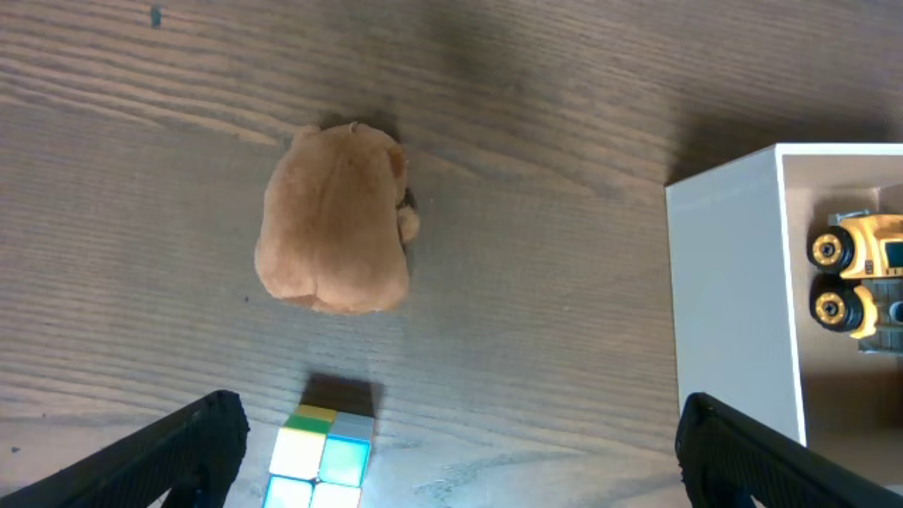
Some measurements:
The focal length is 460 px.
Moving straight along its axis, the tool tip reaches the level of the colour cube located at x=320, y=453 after 11 cm.
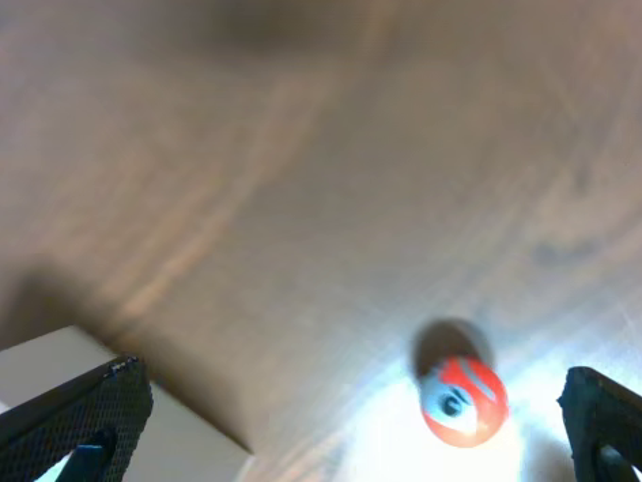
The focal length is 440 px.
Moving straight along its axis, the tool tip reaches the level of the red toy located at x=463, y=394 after 14 cm.
